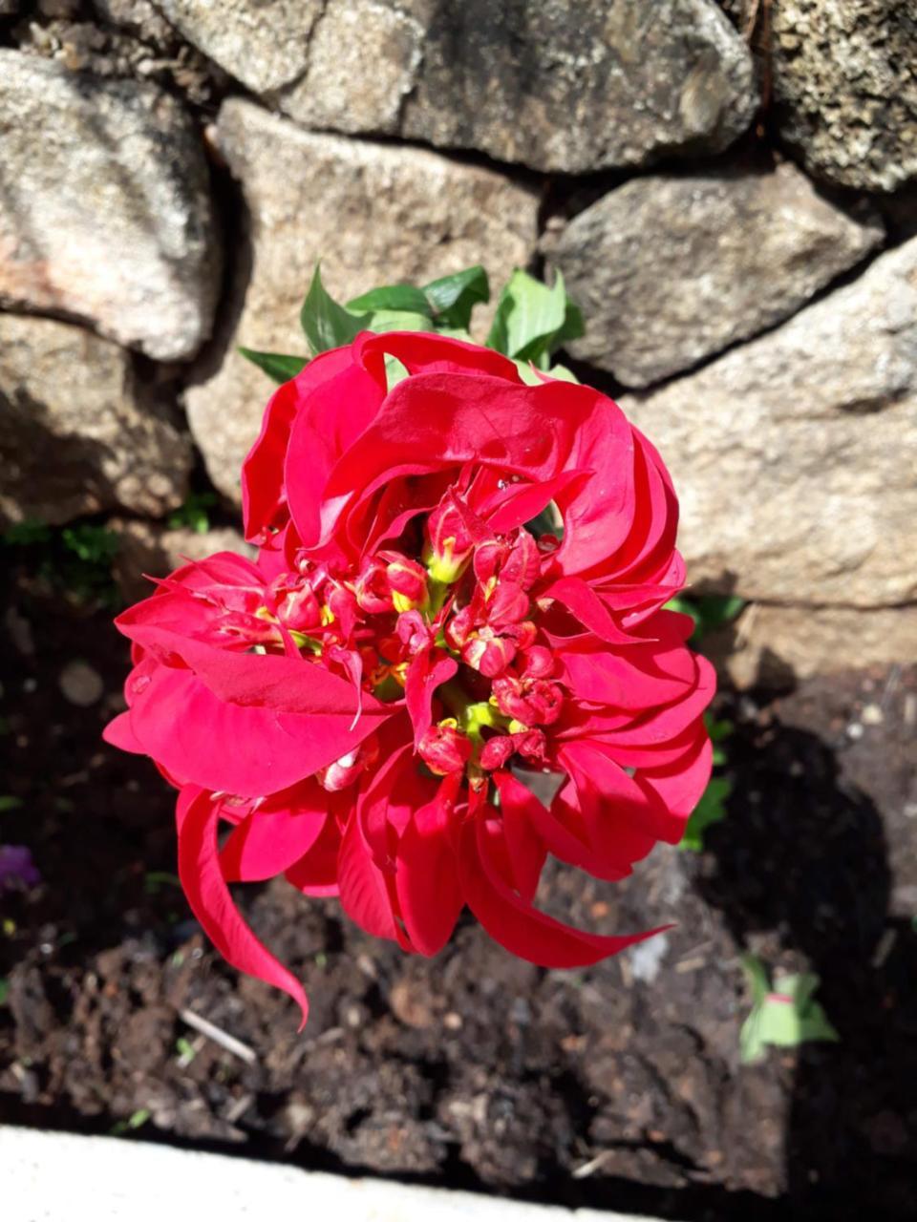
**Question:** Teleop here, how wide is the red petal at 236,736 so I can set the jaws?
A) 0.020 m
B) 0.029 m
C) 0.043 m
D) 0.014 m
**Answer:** C

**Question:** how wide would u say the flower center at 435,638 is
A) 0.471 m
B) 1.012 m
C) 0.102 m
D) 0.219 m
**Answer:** C

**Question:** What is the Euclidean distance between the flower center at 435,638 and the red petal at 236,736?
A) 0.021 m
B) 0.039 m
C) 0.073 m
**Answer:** C

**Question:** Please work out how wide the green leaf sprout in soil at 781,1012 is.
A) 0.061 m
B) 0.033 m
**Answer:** A

